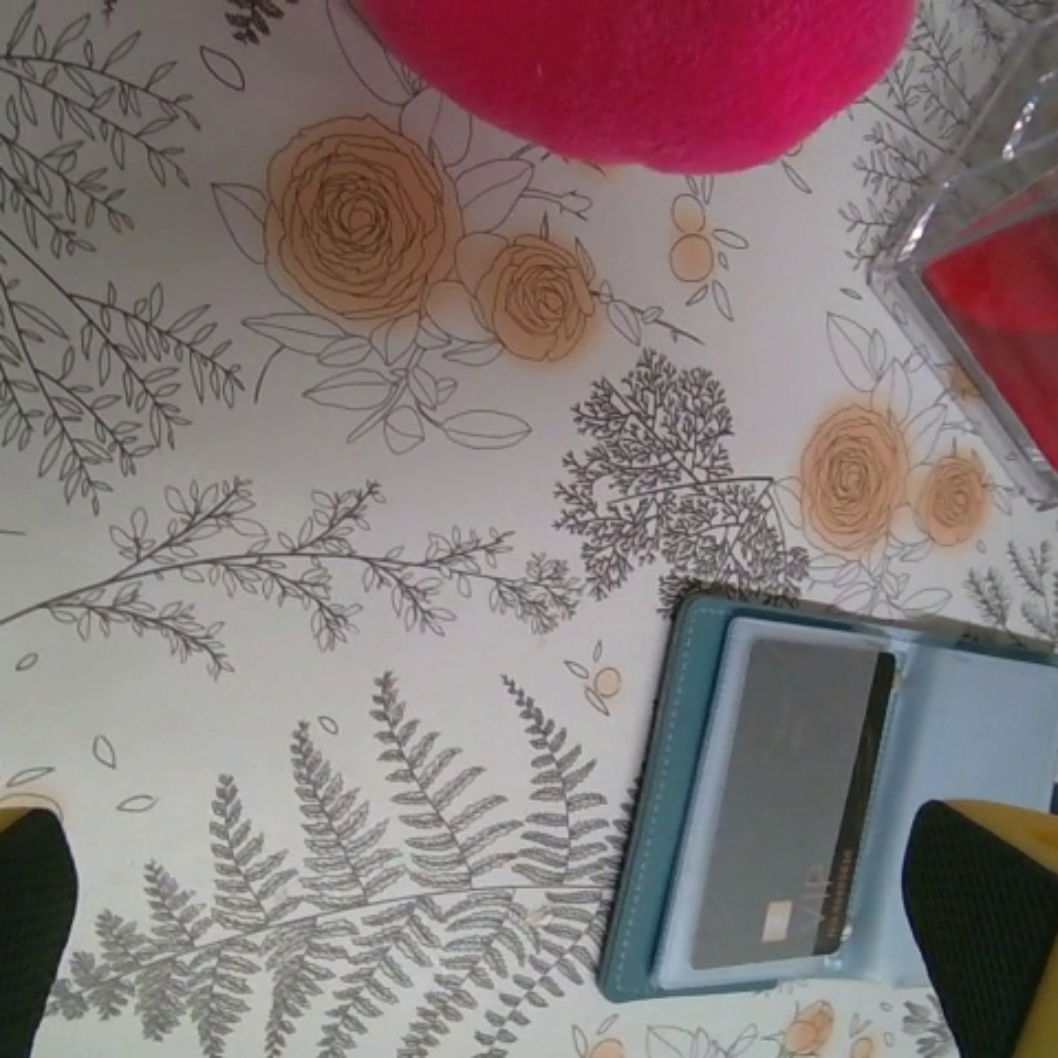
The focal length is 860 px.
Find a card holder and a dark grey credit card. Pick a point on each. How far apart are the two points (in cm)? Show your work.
Card holder: pixel (955, 693), depth: about 24.0 cm
Dark grey credit card: pixel (812, 710), depth: about 22.1 cm
Gap in the image plane: about 4.8 cm
Depth gap = 24.0 - 22.1 = 1.9 cm
Straight-line distance = sqrt(gap in the image plane^2 + depth gap^2) = sqrt(4.8^2 + 1.9^2) = 5.2 cm
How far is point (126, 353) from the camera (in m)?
0.154
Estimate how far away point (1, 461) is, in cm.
14.7
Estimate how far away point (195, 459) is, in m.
0.160
